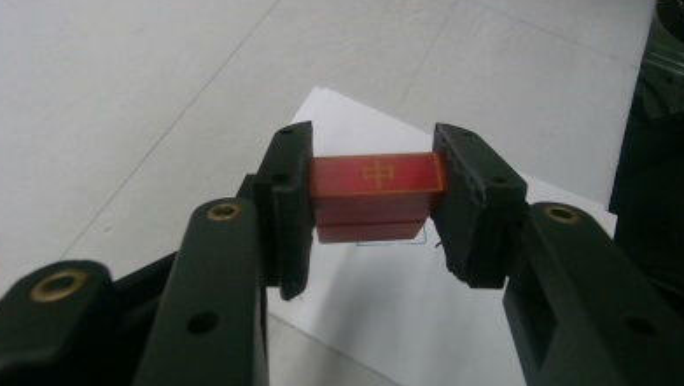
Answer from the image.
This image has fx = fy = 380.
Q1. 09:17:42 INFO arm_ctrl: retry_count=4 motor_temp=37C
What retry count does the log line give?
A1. The log line gives a retry count of 4.

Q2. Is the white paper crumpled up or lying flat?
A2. Lying flat

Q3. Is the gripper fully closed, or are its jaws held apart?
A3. The jaws are held apart, closed onto an object between them.

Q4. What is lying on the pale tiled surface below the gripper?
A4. White paper

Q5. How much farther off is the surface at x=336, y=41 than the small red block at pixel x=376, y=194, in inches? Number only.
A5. 5

